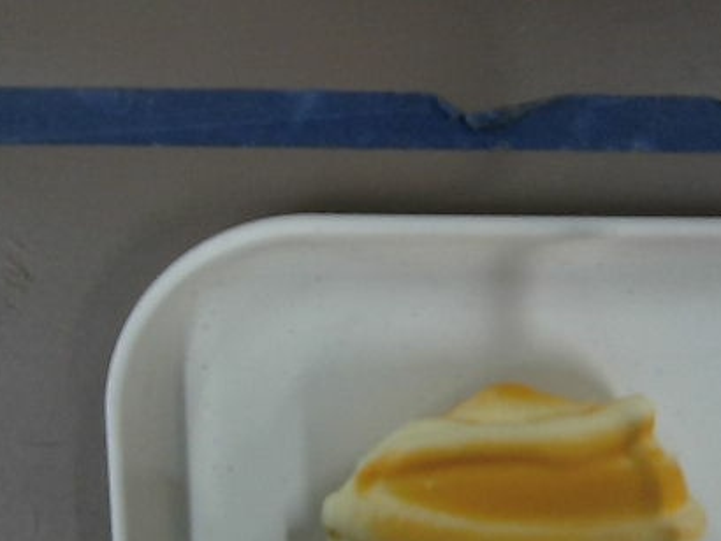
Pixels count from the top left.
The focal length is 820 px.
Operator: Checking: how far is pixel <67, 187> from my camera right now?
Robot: Approximately 0.149 meters
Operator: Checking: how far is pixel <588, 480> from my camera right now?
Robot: Approximately 0.133 meters
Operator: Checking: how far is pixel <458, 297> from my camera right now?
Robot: Approximately 0.150 meters
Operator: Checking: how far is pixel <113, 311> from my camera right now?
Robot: Approximately 0.152 meters
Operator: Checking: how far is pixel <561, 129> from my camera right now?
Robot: Approximately 0.148 meters
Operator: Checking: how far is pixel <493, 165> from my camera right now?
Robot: Approximately 0.149 meters
